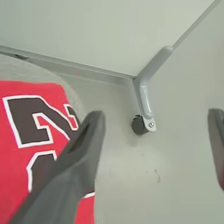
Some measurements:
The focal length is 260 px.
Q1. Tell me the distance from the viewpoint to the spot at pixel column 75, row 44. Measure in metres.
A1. 0.724 metres from the camera.

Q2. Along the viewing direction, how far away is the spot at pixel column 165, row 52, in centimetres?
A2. 78.9 centimetres from the camera.

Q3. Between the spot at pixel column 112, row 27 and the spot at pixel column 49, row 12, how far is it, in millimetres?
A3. Roughly 161 millimetres in a straight line.

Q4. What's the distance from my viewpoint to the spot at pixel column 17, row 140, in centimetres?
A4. About 23.1 centimetres.

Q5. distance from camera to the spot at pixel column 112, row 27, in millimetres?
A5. Maybe 690 millimetres.

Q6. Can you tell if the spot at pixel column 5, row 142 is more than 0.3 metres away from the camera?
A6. no

